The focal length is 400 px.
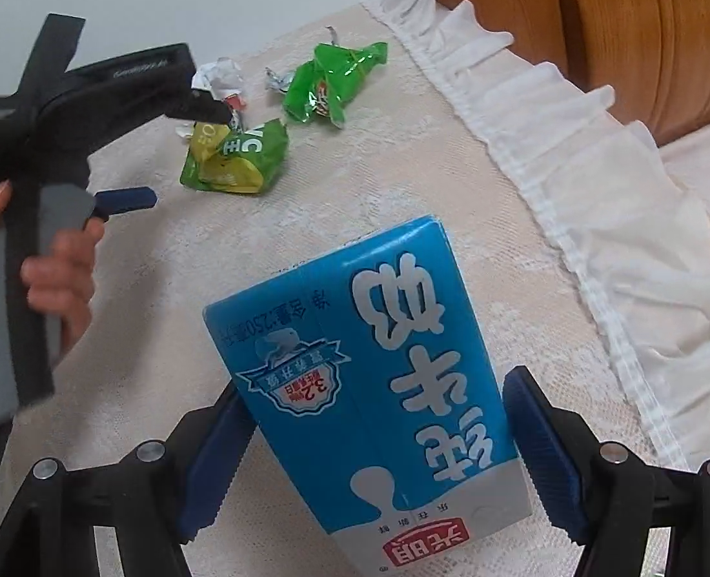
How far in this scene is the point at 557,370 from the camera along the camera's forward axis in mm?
160

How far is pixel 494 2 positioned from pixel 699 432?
16.72 inches

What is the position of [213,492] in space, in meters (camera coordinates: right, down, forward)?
(-0.032, 0.046, 0.077)

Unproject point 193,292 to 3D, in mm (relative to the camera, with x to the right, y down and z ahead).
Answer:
(-112, 4, 259)

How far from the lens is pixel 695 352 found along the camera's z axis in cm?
12.7

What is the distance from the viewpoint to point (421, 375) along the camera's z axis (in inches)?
3.47

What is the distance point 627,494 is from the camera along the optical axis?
53 millimetres

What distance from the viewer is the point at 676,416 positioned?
0.409ft

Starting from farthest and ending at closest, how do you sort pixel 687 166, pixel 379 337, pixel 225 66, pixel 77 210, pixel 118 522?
pixel 687 166, pixel 225 66, pixel 77 210, pixel 379 337, pixel 118 522

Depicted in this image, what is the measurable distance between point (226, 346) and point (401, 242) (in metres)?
0.04

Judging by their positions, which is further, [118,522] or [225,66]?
[225,66]

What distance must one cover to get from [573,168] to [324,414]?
19.6cm

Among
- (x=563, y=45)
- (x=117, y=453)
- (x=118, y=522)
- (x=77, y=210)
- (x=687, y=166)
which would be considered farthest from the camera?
(x=687, y=166)

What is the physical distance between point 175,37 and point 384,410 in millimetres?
495

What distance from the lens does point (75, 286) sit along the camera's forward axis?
150mm

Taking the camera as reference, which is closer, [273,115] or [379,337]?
[379,337]

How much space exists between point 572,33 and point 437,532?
0.50 m

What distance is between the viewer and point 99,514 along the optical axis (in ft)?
0.20

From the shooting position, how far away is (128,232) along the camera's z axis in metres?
0.32

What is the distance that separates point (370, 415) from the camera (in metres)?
0.09

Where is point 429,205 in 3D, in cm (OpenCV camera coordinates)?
(4.4, -4.9, 22.8)

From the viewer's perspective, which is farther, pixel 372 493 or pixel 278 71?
pixel 278 71

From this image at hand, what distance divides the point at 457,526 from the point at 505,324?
106 mm
